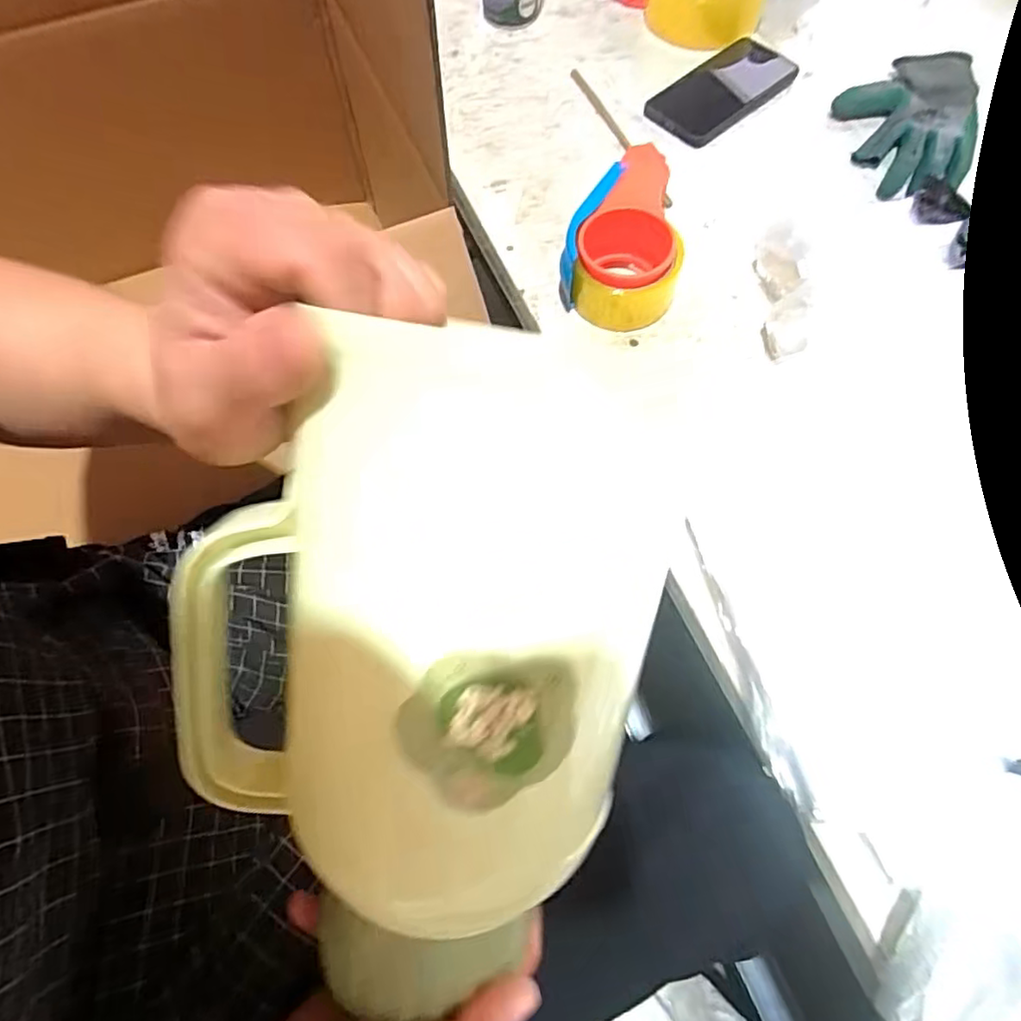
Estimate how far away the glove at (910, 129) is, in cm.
62.6
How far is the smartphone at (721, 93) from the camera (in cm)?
64.6
